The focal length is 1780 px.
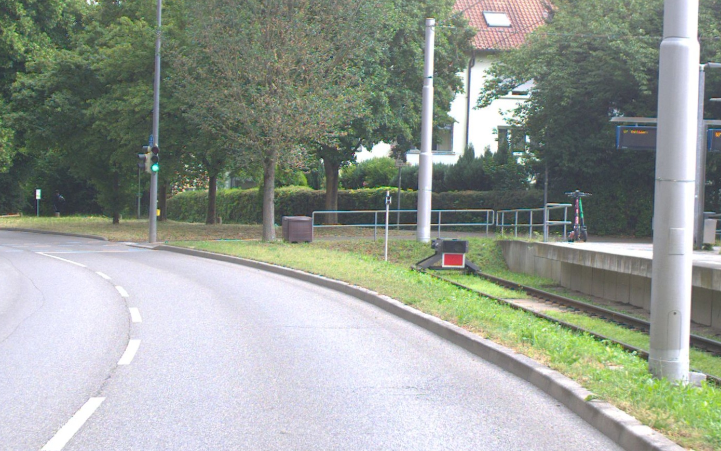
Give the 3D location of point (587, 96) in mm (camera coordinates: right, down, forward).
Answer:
(7860, -4435, 61645)

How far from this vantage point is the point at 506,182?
65.4m

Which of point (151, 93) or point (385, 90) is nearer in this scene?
point (385, 90)

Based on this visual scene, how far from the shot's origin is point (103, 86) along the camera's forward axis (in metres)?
66.2

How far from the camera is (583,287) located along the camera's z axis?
42.4 m

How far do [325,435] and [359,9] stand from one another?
39.2 metres

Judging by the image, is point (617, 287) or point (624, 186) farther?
point (624, 186)

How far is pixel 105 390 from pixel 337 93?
3292cm

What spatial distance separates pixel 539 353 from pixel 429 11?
42.7 metres

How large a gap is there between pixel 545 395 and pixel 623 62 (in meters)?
47.4

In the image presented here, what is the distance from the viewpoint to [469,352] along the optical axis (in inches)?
728

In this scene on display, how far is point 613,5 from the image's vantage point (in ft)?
190

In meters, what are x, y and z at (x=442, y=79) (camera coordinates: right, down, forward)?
(2.46, -4.36, 53.53)

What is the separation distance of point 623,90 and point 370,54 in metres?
13.2

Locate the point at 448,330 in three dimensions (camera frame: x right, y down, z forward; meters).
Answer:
(1.03, 1.21, 20.79)

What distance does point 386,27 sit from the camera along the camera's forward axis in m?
48.5

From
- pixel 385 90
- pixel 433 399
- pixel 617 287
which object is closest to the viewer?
pixel 433 399

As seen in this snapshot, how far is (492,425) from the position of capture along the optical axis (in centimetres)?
1237

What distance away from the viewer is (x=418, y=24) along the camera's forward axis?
58.4m

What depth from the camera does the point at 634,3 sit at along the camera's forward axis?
57.0m

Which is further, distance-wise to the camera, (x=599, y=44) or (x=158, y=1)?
(x=158, y=1)

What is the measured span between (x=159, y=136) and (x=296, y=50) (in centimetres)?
1430

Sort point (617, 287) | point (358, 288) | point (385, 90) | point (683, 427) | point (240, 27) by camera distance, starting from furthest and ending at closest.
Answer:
point (385, 90) > point (240, 27) > point (617, 287) > point (358, 288) > point (683, 427)
